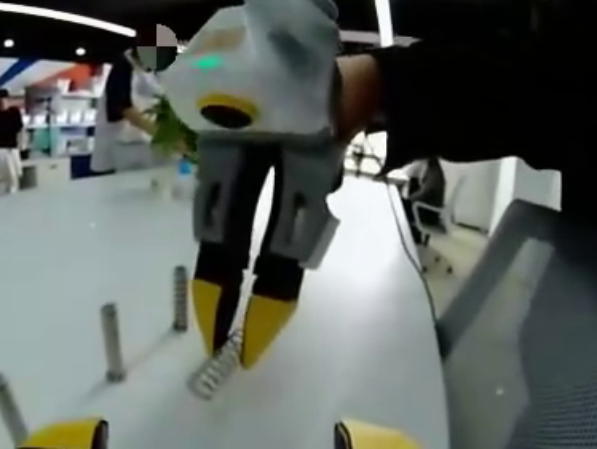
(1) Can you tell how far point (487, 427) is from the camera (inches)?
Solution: Roughly 7.4 in
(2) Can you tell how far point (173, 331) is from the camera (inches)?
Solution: Roughly 10.6 in
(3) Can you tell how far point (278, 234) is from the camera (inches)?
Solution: Roughly 7.0 in
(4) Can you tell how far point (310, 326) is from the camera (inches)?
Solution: Roughly 12.3 in
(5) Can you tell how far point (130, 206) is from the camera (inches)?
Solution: Roughly 29.0 in
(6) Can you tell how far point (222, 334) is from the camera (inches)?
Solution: Roughly 7.3 in
